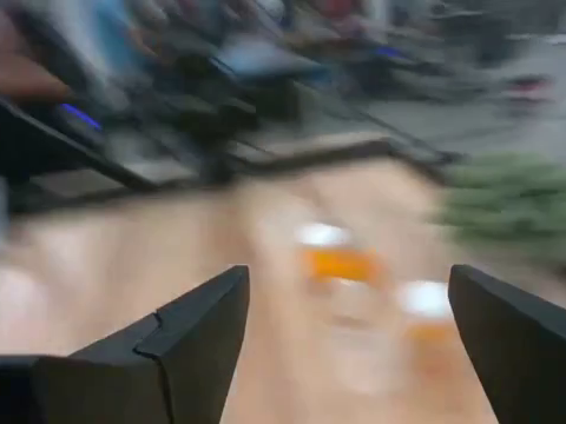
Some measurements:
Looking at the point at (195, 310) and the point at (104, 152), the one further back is the point at (104, 152).
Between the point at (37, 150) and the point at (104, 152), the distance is 10 centimetres.
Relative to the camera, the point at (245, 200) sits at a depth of 67 centimetres.
